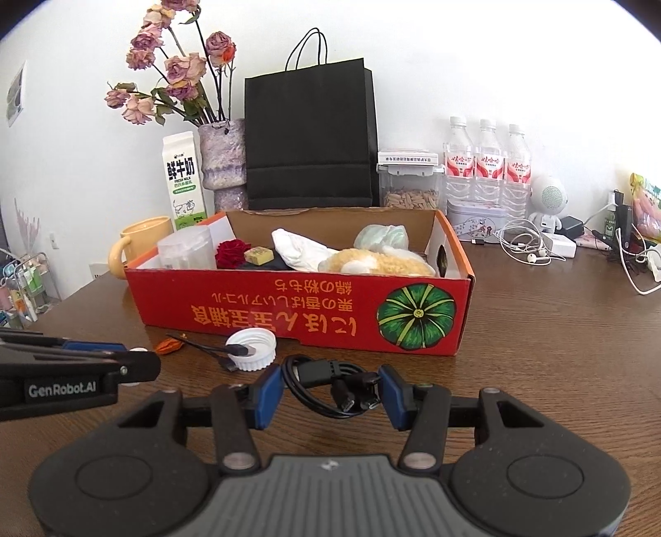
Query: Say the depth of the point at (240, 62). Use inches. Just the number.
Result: 21.4
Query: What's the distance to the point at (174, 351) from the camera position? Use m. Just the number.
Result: 0.258
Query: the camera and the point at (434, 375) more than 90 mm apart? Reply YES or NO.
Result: YES.
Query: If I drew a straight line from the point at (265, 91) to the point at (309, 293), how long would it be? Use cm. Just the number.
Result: 48.7
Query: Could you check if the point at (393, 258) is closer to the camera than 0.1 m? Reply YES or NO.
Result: NO.
